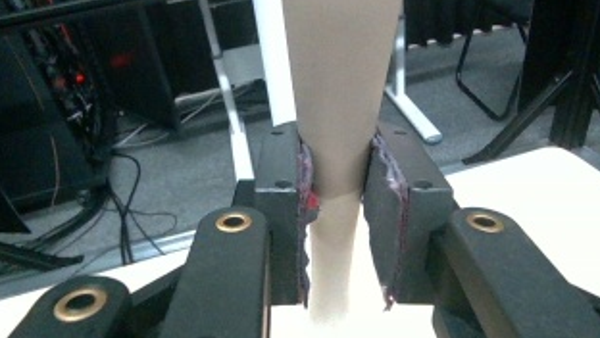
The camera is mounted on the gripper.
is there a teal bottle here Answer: No
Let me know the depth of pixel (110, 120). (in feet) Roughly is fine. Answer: 6
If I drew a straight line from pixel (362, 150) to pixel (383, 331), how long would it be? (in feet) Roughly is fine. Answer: 1
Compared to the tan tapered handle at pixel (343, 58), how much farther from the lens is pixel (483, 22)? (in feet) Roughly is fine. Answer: 7
